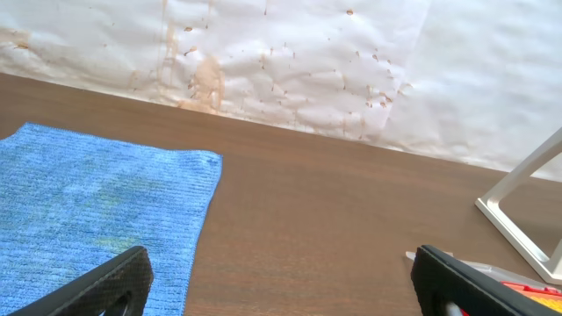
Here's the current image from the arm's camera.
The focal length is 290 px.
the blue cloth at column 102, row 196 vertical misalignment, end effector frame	down: 11.4 cm
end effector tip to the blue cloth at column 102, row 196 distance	31.3 cm
